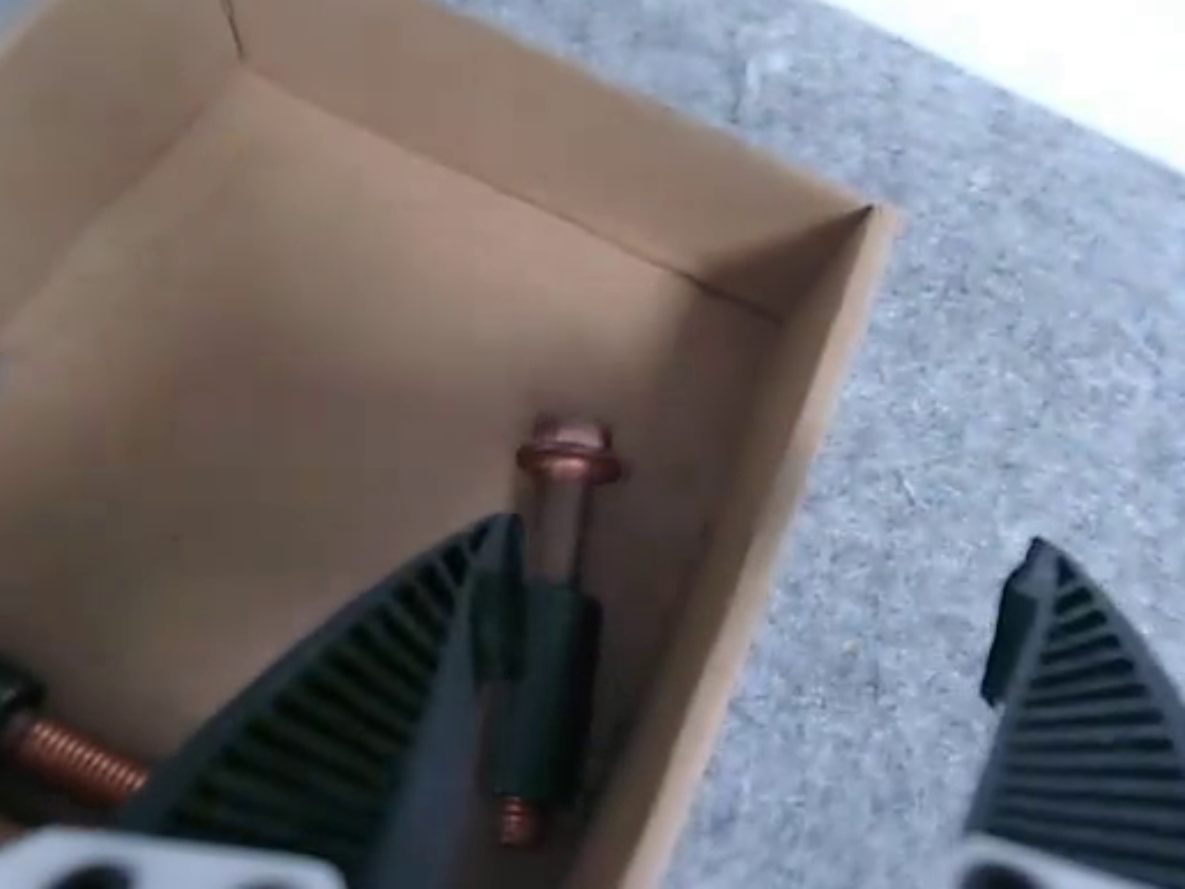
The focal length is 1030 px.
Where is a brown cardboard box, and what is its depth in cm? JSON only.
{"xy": [279, 233], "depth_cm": 21.9}
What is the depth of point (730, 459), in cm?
21.3
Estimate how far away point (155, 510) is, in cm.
19.1
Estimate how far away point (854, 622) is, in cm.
20.4
